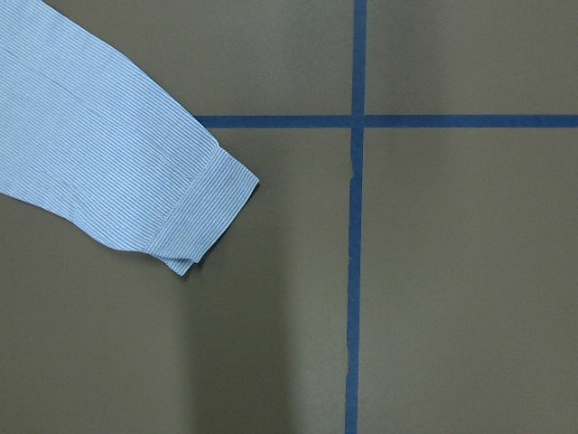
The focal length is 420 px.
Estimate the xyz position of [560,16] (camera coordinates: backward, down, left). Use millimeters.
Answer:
(-315, -151, -206)

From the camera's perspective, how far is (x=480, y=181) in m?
0.324

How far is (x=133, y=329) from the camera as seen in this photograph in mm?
350

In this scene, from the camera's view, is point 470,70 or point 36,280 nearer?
point 470,70

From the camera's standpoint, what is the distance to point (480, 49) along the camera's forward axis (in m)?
0.321

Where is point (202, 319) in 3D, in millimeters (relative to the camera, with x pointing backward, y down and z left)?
(-345, 86, 72)

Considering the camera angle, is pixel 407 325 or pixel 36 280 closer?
pixel 407 325

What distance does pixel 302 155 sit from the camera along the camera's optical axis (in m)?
0.334

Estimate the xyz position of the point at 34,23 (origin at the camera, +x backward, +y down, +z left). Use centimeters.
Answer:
(-34.9, -16.1, 21.4)

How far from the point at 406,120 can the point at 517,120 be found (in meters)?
0.083

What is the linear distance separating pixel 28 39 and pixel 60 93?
5.5cm

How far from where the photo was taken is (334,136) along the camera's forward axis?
33.2 centimetres

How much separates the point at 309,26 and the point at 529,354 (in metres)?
0.310

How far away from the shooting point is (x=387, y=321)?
1.092 feet

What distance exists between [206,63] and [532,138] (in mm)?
262

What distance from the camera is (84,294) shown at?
353mm

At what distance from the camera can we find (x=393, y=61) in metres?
0.326

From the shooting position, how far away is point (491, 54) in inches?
12.61

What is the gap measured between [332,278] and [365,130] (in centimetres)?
12.1

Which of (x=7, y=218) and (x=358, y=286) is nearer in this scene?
(x=358, y=286)

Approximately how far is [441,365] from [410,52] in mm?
247
